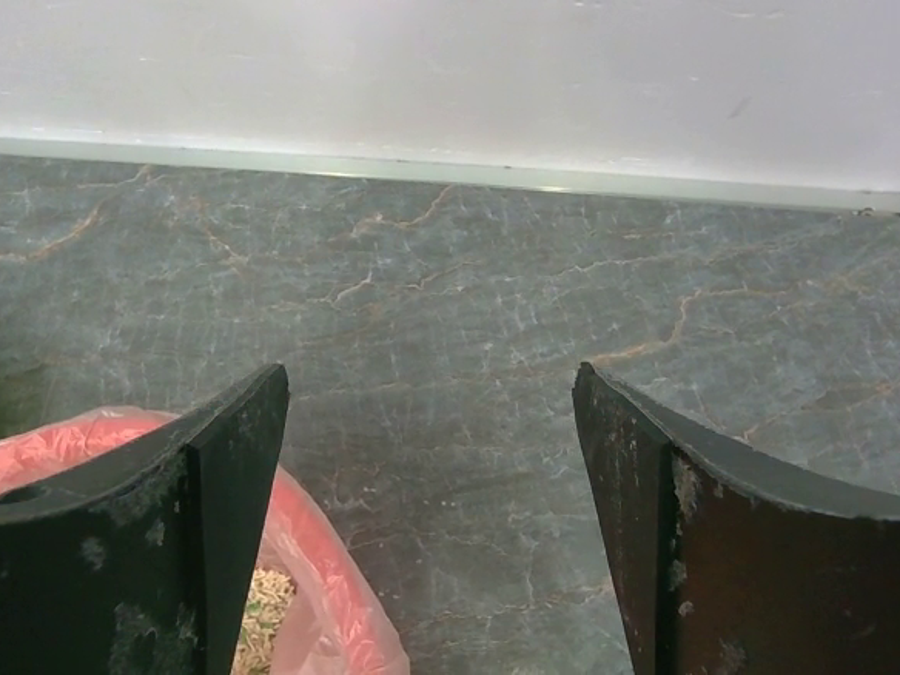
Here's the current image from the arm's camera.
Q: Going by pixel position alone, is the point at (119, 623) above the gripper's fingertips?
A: no
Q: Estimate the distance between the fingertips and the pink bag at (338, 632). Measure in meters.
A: 0.136 m
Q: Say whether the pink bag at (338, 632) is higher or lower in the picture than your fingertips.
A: lower
